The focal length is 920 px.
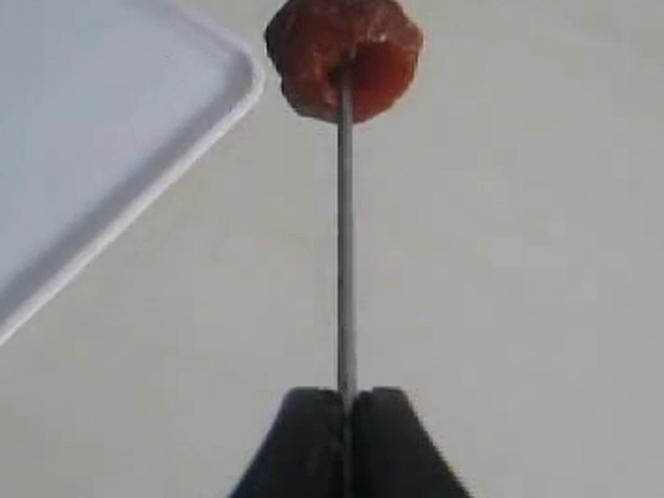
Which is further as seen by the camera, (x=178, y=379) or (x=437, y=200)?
(x=437, y=200)

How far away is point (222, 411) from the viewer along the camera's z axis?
0.381 m

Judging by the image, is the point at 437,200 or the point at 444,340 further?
the point at 437,200

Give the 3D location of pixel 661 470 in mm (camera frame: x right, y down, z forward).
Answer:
(144, 97, 408)

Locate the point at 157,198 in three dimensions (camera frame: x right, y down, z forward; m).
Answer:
(-0.080, -0.023, 0.423)

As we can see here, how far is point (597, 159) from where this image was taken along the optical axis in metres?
0.493

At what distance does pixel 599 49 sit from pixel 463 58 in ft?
0.292

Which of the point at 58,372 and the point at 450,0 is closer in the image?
the point at 58,372

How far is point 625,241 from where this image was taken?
469 mm

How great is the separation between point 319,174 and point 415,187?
4.9 centimetres

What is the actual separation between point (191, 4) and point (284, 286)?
0.553 ft

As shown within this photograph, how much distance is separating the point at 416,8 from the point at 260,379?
9.83 inches

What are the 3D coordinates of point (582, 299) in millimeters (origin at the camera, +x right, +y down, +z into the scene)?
(121, 24, 445)

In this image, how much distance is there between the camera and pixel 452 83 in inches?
19.74

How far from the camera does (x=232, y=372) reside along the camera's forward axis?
39.1 centimetres

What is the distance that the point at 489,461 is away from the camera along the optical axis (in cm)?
39.4

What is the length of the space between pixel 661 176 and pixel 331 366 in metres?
0.222

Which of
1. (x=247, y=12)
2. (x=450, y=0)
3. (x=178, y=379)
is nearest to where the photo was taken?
(x=178, y=379)

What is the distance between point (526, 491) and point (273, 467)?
0.318 meters

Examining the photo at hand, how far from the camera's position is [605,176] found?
1.602 ft

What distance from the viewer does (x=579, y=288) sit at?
448 millimetres

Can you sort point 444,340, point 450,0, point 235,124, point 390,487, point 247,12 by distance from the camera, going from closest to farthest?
1. point 390,487
2. point 444,340
3. point 235,124
4. point 247,12
5. point 450,0

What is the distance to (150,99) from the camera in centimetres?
45.3
